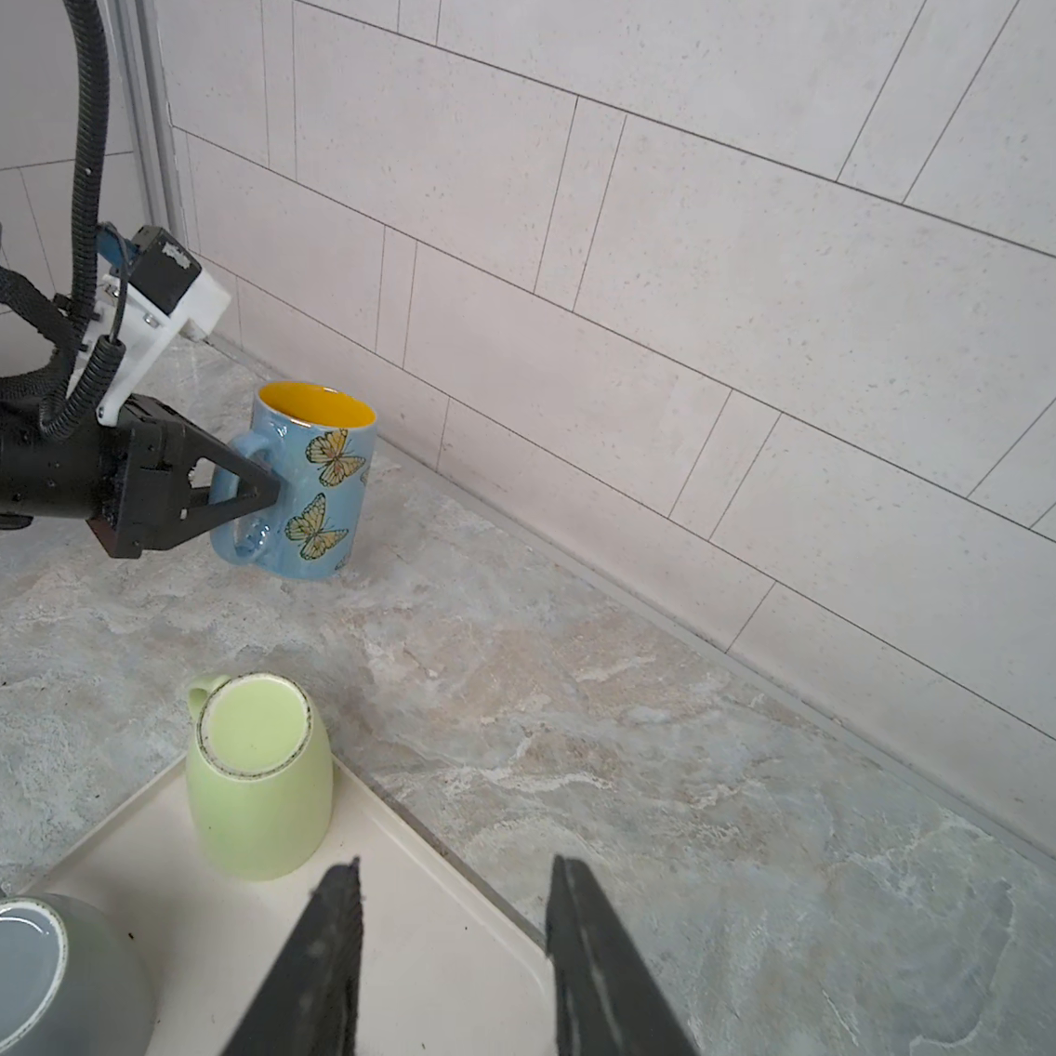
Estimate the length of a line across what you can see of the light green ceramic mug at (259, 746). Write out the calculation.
Physical size ≈ 11.6 cm
Endpoints: (259, 673), (259, 879)
Size in pixels = 879 − 673 = 206 px
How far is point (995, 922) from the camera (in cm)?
42.3
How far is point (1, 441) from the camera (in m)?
0.275
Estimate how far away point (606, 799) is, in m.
0.439
